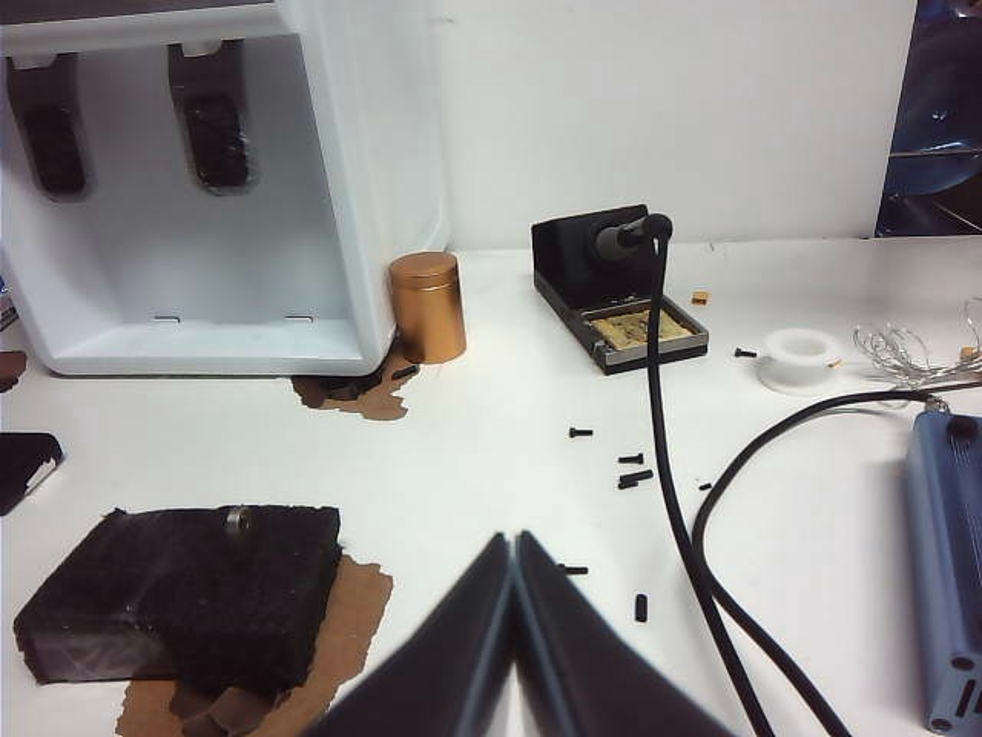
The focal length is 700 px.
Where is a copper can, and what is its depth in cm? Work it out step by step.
Location: (425, 307)
Endpoints: (420, 252), (432, 363)
Size in the image = √((432 - 420)² + (363 - 252)²) = 112 px
Real size ≈ 7.5 cm
Depth = focal length · real size / size in the image = 700 · 7.5 / 112 = 46.9 cm
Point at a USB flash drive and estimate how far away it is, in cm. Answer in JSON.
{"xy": [238, 521], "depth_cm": 29.4}
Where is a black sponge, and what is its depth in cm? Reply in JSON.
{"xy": [186, 596], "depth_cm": 27.1}
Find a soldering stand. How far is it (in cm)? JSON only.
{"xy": [614, 294], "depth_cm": 51.5}
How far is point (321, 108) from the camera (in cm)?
37.6
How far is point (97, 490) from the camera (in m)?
0.379
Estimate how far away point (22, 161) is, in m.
0.438
